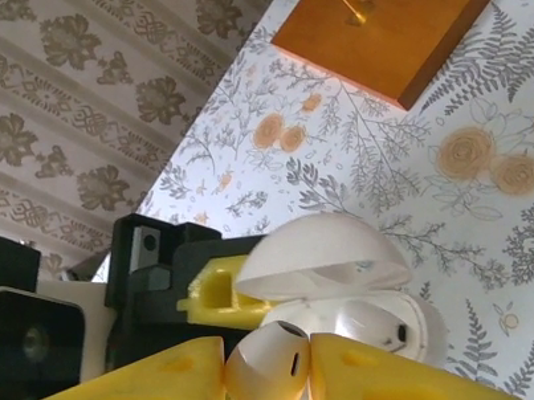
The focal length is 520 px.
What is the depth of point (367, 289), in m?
0.127
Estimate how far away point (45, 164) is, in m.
0.648
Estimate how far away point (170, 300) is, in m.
0.165
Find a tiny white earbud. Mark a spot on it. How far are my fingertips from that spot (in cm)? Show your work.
Where the fingertips would meet: at (267, 360), depth ≈ 9.3 cm
Tiny white earbud: at (267, 368), depth ≈ 8.5 cm
Forward = object depth − fingertip depth = 8.5 − 9.3 = -0.8 cm
Right of the fingertips ≈ 0.0 cm
Down from the fingertips ≈ -0.2 cm
Straight-line distance = √(forward² + right² + down²) = √((-0.8)² + 0.0² + (-0.2)²) = 0.8 cm
